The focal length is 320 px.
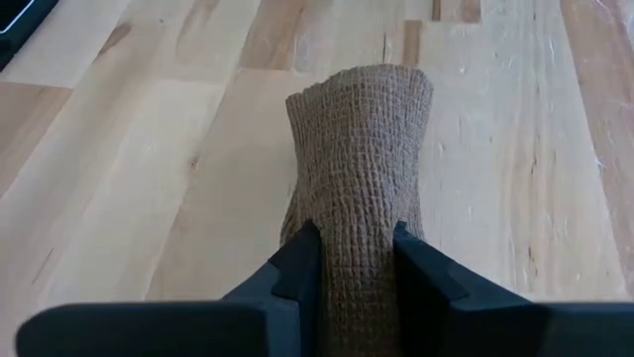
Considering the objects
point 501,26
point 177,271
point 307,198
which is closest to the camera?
point 307,198

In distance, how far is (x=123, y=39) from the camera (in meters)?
0.181

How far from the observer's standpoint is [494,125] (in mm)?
144

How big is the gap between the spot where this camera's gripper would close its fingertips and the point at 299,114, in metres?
0.049

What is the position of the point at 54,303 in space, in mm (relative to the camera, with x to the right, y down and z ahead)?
(-103, 47, 122)

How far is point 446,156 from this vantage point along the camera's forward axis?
0.456 ft

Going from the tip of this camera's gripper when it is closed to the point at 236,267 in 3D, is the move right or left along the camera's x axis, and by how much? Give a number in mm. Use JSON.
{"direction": "left", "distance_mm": 44}

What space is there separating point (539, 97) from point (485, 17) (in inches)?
2.21

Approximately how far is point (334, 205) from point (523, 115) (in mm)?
108

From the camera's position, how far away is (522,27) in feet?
0.549

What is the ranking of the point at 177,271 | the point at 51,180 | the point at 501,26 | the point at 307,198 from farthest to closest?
the point at 501,26
the point at 51,180
the point at 177,271
the point at 307,198

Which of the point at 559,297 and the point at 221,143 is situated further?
the point at 221,143

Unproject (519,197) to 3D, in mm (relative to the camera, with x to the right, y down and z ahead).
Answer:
(79, 7, 129)

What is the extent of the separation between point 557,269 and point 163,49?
0.693 ft

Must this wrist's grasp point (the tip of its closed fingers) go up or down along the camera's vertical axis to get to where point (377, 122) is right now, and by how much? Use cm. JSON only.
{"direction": "up", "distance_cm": 3.7}

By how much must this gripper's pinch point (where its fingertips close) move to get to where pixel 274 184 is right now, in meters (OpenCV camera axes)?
(-0.031, -0.016, 0.029)

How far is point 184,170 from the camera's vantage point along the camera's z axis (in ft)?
0.470

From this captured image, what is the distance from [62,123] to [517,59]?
22.8 cm

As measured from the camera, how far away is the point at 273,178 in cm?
13.9

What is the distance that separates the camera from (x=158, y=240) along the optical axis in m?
0.131

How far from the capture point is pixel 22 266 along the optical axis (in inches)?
5.09

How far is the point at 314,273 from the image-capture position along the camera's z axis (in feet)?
0.256

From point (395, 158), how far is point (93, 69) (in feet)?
0.563

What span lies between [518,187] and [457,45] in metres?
0.081

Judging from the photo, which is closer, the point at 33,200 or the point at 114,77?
the point at 33,200

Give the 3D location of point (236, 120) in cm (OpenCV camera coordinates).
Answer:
(-4.2, -2.8, 15.3)

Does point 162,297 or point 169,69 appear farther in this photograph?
point 169,69
